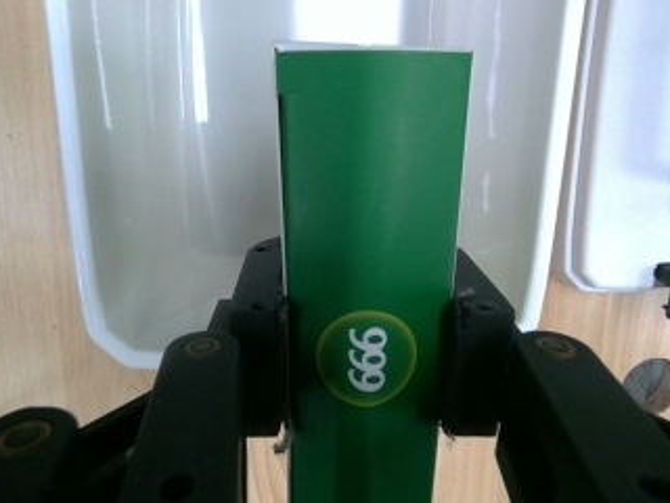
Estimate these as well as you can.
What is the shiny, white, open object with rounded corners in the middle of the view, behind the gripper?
A white plastic tray
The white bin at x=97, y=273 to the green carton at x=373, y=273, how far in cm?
13.1 cm.
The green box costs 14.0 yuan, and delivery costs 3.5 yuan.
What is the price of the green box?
The green box costs 14.0 yuan.
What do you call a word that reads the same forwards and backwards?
A word that reads the same in both directions is called a palindrome.
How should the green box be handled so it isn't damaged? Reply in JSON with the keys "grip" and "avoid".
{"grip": "hold it gently by its opposite sides", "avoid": "squeezing hard enough to crush the cardboard"}
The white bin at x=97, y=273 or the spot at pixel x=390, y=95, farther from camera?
The white bin at x=97, y=273.
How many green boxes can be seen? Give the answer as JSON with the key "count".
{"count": 1}
